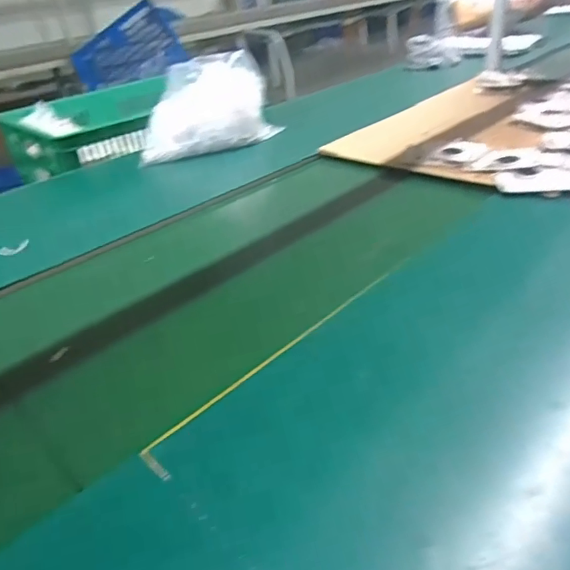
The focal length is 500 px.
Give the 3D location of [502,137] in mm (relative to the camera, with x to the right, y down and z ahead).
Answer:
(464, -313, 1055)

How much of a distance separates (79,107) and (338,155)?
2.668ft

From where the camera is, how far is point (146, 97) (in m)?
1.54

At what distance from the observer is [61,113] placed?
53.02 inches

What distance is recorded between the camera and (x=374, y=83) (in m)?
1.66

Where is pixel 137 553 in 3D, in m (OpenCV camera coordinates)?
(-0.143, 0.260, 0.481)

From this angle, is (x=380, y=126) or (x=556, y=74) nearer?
(x=380, y=126)

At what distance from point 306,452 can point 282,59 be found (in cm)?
232.3

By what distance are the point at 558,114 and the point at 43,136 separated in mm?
1132

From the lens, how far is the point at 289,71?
8.410ft

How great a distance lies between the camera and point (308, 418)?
65.7 cm

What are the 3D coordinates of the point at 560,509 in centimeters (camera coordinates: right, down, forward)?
(43.9, 35.8, 79.0)

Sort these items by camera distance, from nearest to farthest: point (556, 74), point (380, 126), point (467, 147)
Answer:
point (467, 147), point (380, 126), point (556, 74)

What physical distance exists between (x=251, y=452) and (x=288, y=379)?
0.345ft

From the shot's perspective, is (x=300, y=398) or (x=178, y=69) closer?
(x=300, y=398)

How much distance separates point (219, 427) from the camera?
1.947ft

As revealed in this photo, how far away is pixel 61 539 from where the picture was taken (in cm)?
42.9

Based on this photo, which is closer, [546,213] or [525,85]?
[546,213]

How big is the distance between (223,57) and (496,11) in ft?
2.93

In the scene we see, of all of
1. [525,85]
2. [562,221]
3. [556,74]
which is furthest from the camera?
[556,74]

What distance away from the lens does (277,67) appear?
2.57 m

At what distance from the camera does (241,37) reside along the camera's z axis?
98.65 inches

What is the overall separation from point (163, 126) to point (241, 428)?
75.4cm
